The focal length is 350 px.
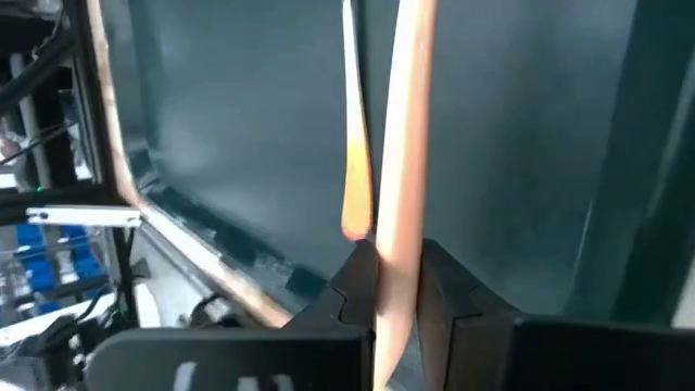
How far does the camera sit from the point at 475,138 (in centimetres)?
12.7

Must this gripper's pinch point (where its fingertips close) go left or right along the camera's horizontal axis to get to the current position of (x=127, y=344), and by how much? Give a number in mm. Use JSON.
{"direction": "left", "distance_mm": 32}

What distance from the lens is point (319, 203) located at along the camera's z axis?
0.656 ft

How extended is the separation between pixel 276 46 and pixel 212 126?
0.353 ft

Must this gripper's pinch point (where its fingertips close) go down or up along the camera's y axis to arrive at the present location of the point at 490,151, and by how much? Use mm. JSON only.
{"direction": "up", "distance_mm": 35}

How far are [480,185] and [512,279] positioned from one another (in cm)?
3.6

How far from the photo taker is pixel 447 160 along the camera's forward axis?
136 millimetres

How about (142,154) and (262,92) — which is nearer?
(262,92)

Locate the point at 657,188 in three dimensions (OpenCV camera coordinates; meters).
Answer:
(0.080, -0.002, 0.090)

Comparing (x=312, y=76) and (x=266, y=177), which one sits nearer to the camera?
(x=312, y=76)

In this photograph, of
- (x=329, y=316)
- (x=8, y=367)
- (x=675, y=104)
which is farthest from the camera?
(x=8, y=367)

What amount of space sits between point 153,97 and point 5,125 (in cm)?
54.3

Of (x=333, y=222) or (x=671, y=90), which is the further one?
(x=333, y=222)

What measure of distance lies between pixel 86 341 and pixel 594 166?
761 mm

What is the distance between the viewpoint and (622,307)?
0.338ft

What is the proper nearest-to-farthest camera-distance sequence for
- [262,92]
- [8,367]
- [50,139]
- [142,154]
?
[262,92] < [142,154] < [8,367] < [50,139]

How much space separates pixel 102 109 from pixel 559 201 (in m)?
0.621

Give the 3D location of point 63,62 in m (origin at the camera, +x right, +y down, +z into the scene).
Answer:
(-0.394, -0.185, 0.475)

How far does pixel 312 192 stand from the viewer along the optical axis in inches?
7.98

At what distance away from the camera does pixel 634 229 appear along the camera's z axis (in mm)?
96

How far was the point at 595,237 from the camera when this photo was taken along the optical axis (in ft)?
0.346

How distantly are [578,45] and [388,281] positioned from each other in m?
0.086

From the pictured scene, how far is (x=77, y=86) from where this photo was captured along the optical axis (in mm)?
512

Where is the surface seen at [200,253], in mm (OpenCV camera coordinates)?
(-153, 58, 355)

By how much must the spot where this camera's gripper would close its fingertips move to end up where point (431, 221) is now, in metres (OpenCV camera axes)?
(0.024, -0.008, 0.039)

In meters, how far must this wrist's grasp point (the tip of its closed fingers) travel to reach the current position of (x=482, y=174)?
0.050

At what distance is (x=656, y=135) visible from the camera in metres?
0.088
